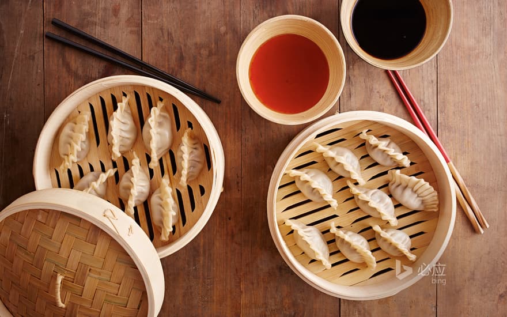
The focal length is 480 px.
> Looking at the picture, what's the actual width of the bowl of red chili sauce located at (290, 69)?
13.1 centimeters.
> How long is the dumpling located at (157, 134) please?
8.0 centimeters.
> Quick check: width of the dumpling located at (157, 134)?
3.6 centimeters.
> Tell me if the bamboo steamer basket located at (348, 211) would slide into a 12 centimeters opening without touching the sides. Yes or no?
No.
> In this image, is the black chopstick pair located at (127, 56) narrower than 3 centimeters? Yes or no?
Yes.
